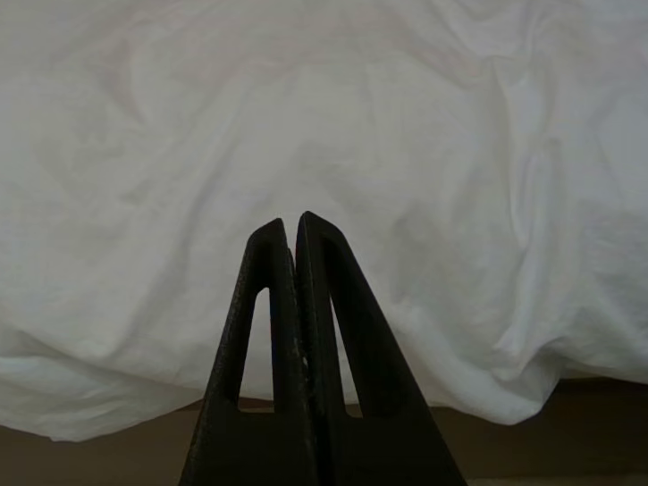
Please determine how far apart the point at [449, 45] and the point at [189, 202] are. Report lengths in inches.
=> 10.4 in
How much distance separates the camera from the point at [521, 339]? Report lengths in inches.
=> 17.2 in
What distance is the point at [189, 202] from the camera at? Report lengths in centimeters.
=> 41.5 cm
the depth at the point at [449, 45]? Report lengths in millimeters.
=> 516 mm
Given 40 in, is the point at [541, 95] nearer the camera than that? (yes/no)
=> Yes
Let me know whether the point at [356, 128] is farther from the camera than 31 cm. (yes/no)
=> Yes
